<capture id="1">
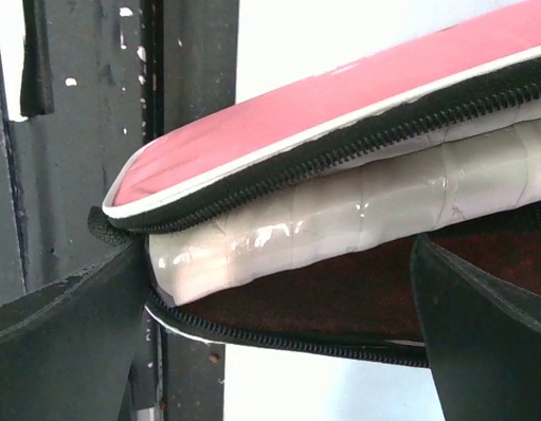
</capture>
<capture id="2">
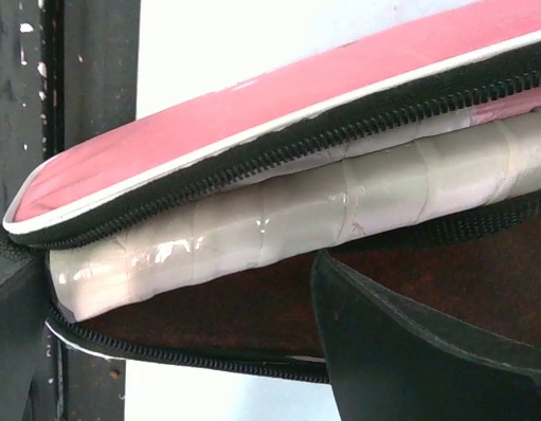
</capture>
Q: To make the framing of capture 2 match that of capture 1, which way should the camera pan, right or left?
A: left
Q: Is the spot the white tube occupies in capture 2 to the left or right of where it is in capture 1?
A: left
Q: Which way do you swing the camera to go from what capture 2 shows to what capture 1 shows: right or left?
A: left
